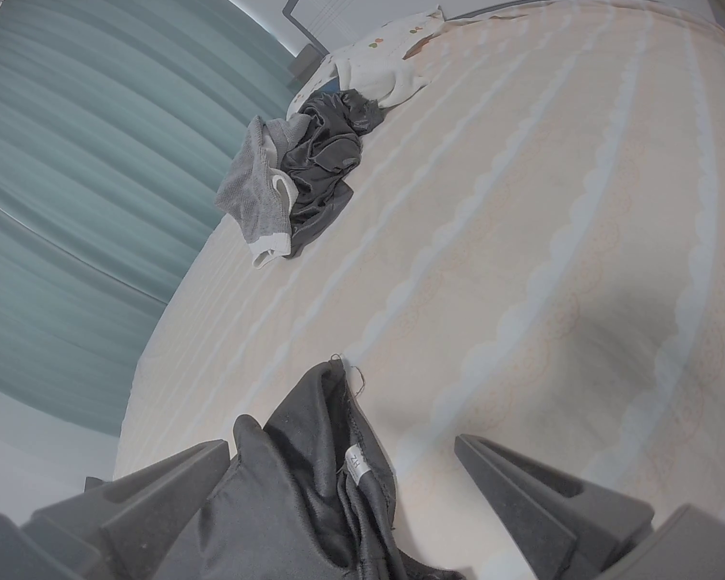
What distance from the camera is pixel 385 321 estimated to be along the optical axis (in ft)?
0.574

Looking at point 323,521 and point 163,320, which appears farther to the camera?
point 163,320

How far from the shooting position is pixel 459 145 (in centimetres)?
22.6

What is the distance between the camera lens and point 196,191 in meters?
1.217

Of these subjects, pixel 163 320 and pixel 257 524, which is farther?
pixel 163 320

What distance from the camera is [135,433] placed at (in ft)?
1.696

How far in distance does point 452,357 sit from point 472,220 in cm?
10.1

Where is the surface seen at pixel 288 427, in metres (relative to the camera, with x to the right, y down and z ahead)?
(-0.052, 0.097, 0.155)

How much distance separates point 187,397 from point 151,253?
4.481ft

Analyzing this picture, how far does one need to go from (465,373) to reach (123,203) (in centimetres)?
173.3

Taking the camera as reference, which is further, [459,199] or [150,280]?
[150,280]

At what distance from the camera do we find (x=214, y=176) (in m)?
1.240

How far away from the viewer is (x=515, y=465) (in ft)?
0.197

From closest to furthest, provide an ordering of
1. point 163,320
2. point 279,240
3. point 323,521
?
1. point 323,521
2. point 279,240
3. point 163,320

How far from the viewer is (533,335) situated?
0.112 m

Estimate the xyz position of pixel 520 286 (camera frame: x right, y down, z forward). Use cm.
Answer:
(8.9, -0.3, 12.9)

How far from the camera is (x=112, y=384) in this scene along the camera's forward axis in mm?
1283

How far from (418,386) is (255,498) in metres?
0.143

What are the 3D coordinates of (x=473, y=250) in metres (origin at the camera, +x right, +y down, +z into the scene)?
(0.074, -0.027, 0.160)

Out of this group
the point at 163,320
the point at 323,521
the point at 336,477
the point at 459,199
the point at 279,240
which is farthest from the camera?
the point at 163,320

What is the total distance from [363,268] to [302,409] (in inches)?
4.99

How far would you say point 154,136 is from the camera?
3.150 ft

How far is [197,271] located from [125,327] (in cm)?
109.2
